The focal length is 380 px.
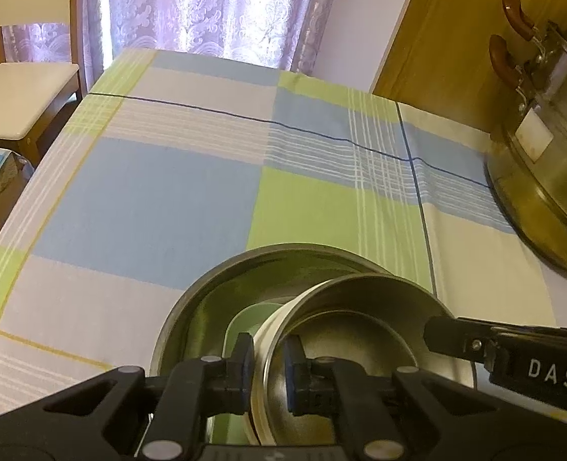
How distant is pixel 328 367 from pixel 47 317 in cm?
23.1

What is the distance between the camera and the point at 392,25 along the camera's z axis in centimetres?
45.7

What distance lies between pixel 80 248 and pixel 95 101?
0.676ft

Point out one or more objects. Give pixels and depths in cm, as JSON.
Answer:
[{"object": "small steel bowl", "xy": [349, 329], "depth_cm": 19.4}, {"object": "wide steel plate", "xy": [201, 294], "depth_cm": 24.2}, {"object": "white chair", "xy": [5, 96], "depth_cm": 85.7}]

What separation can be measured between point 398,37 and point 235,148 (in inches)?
10.95

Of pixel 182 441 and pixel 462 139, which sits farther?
pixel 462 139

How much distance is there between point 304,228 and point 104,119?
0.248 meters

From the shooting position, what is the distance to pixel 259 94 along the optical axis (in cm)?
45.2

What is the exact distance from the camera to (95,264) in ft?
0.890

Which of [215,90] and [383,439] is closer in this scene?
[383,439]

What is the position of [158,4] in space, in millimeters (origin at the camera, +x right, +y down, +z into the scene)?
(-462, -862, 1189)

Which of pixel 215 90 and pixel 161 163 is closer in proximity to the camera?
pixel 161 163

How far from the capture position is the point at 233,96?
17.28 inches

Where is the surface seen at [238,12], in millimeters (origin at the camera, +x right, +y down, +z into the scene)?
(-159, -810, 1229)

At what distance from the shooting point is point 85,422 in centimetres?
6.0

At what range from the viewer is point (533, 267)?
381 millimetres

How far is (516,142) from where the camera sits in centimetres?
37.4

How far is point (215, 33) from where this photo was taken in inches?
50.96
